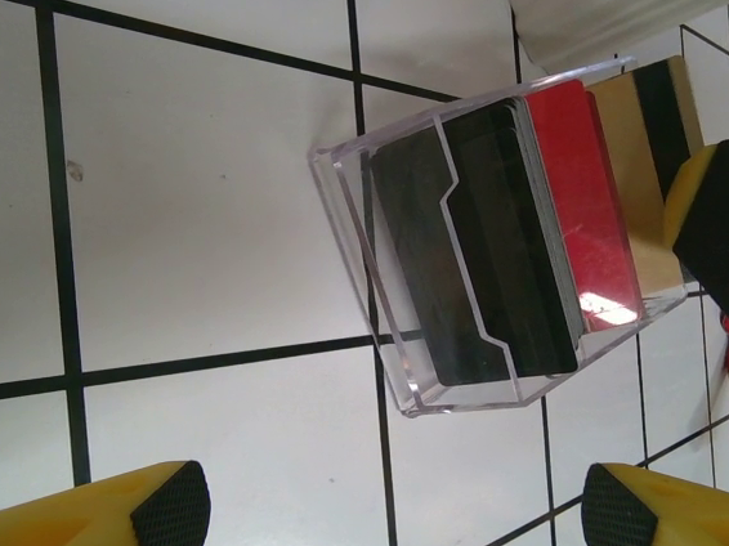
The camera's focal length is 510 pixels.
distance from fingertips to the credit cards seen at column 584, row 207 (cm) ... 13
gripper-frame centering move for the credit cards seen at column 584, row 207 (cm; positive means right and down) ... (7, -2)
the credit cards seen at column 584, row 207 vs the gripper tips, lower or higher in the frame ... higher
